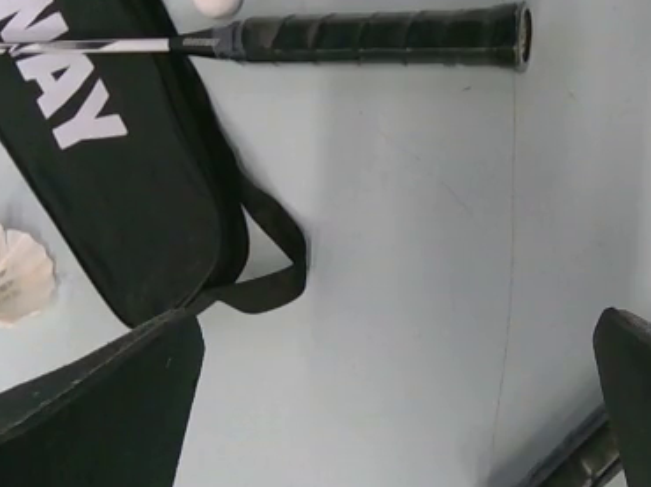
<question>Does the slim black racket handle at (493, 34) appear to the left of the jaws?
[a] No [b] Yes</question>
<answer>a</answer>
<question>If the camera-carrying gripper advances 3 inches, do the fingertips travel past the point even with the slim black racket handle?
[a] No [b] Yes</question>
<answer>a</answer>
